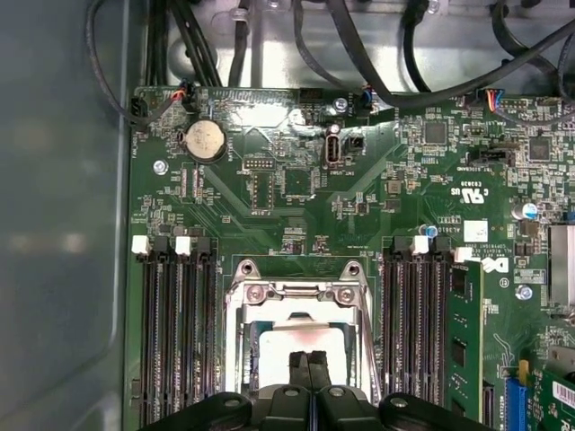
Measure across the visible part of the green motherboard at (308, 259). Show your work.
Actual size ≈ 22.6 cm
Edges: (128, 259), (549, 259)
Size in the image = 549 − 128 = 421 px
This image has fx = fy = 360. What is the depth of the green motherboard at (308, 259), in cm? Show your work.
Depth = focal length × actual size / size in the image = 360 × 22.6 / 421 = 19.3 cm
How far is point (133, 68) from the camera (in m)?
0.192
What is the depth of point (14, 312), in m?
0.110
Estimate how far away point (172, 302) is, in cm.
18.4
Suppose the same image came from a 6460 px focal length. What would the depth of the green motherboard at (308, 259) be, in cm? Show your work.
Depth = focal length × actual size / size in the image = 6460 × 22.6 / 421 = 346.8 cm
